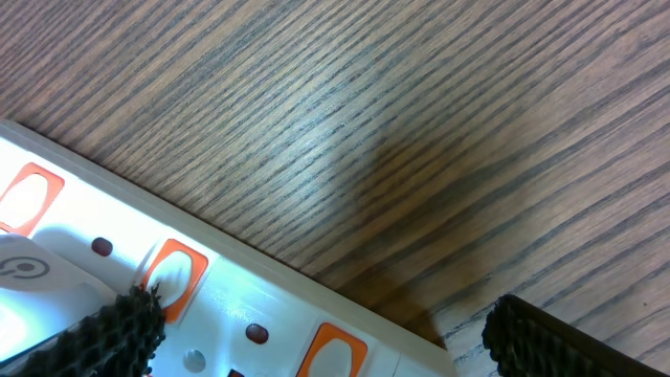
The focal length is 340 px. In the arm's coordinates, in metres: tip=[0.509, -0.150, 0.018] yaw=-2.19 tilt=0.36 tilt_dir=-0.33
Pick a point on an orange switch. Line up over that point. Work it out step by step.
Orange switch: pixel (31, 193)
Going straight down, the gripper lands at: (333, 302)
Offset right in the image ≈ -0.095 m
Offset up in the image ≈ 0.032 m
Image right, in the arm's axes = (cos(yaw), sin(yaw)) = (cos(-2.19), sin(-2.19)) = (-0.580, -0.814)
Image up, in the arm's axes = (-sin(yaw), cos(yaw)) = (0.814, -0.580)
Move = offset right × image right + offset up × image up = -0.095 × (-0.580, -0.814) + 0.032 × (0.814, -0.580) = (0.081, 0.059) m
Goal = tip + move = (0.509, -0.150) + (0.081, 0.059) = (0.590, -0.091) m
Distance to move = √(0.081² + 0.059²) = 0.100 m
Lined up already (within 0.02 m)? 0.100 ≥ 0.02, so no
